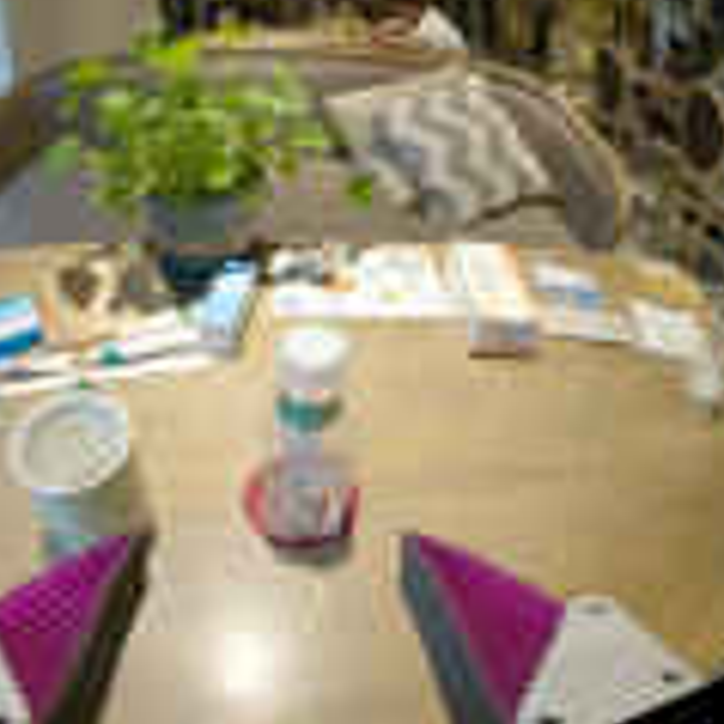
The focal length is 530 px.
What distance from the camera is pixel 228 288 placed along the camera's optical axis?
0.536 meters

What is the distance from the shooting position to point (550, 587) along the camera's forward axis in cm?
36.6

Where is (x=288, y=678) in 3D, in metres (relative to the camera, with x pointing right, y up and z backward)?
(-0.039, -0.204, -0.297)

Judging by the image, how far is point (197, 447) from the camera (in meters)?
0.430

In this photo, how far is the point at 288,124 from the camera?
0.538 meters

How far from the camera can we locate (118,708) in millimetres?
257

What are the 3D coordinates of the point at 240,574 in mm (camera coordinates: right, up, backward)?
(-81, -152, -349)

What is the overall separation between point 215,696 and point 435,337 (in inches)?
16.44

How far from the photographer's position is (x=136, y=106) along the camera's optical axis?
17.44 inches

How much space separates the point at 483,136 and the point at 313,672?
131.7cm

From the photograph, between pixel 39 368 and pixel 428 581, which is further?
pixel 39 368

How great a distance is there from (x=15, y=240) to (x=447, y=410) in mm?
996

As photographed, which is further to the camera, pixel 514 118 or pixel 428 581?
pixel 514 118

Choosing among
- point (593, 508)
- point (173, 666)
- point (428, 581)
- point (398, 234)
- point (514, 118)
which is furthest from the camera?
point (514, 118)

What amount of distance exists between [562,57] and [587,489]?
12.837ft

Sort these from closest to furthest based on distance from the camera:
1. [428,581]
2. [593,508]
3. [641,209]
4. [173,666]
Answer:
[428,581] → [173,666] → [593,508] → [641,209]

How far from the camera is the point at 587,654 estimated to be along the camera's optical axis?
88 mm

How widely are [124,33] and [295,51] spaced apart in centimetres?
163.6

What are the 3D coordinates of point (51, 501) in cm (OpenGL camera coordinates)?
(-18.3, -8.8, -27.4)

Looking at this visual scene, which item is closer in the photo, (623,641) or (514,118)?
(623,641)

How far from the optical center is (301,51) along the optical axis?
4.632 feet

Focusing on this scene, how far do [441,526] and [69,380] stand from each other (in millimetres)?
368

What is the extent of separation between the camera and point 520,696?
79mm
